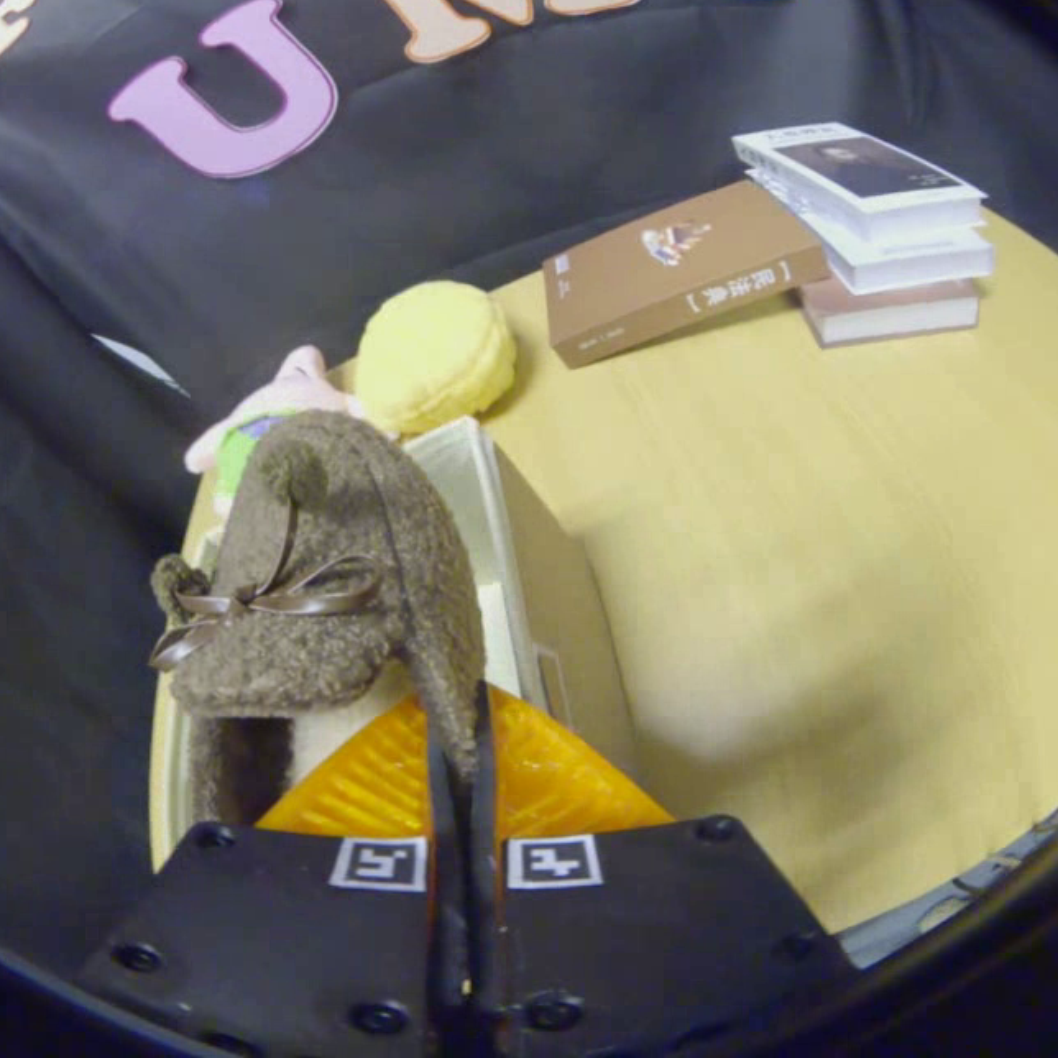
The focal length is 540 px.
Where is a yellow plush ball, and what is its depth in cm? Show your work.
Pixel: (434, 345)
Edges: (354, 385), (507, 324)
Span in the image = √((507 − 354)² + (385 − 324)²) = 165 px
True span ≈ 15.3 cm
Depth = focal length × true span ÷ span in the image = 540 × 15.3 ÷ 165 = 50.1 cm
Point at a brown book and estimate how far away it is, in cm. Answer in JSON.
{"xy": [720, 250], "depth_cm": 40.5}
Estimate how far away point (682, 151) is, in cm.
59.2
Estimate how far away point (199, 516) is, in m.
0.661
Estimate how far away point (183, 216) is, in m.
0.642
